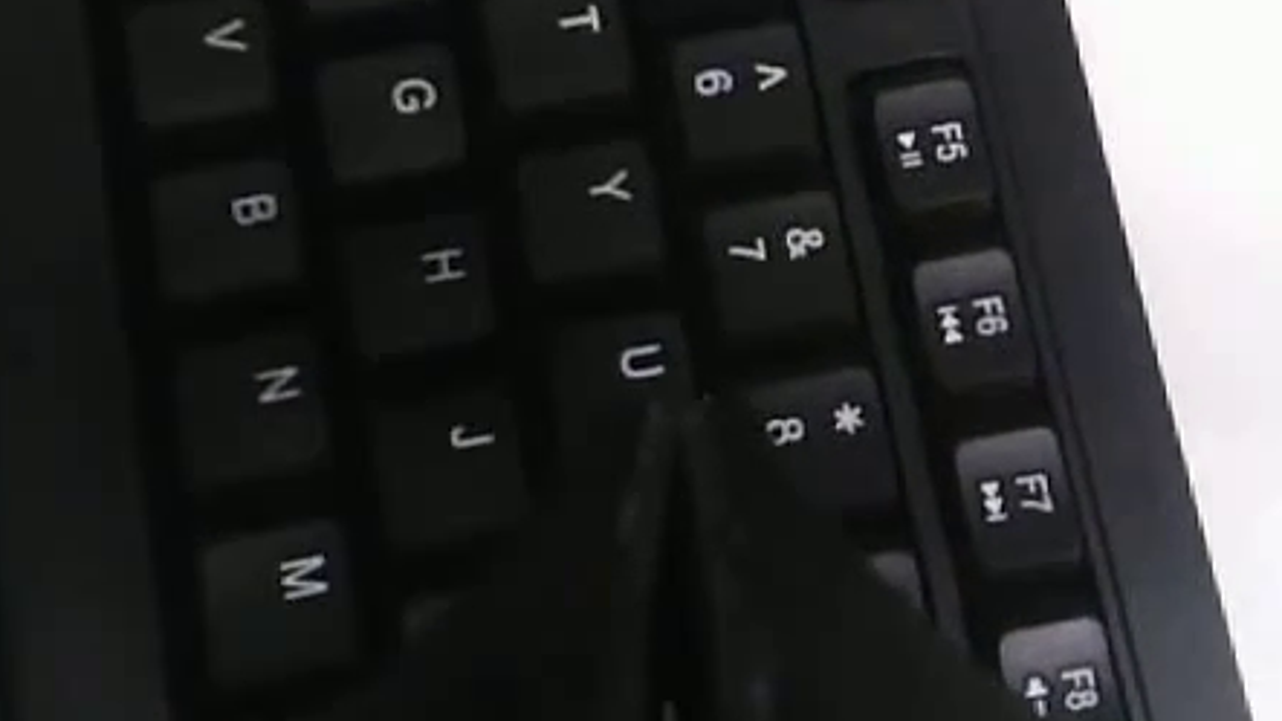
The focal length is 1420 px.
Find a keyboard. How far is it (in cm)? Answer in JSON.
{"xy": [397, 13], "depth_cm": 15.7}
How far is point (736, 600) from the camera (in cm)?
8.2
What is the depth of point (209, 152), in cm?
15.4
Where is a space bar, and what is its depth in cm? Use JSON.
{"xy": [30, 209], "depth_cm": 15.2}
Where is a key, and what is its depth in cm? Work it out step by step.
Pixel: (588, 201)
Edge pixels: (521, 223), (659, 206)
Apparent size = sqrt((659 - 521)^2 + (223 - 206)^2) = 139 px
True size ≈ 1.5 cm
Depth = focal length * true size / apparent size = 1420 * 1.5 / 139 = 15.3 cm
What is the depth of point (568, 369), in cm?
15.0
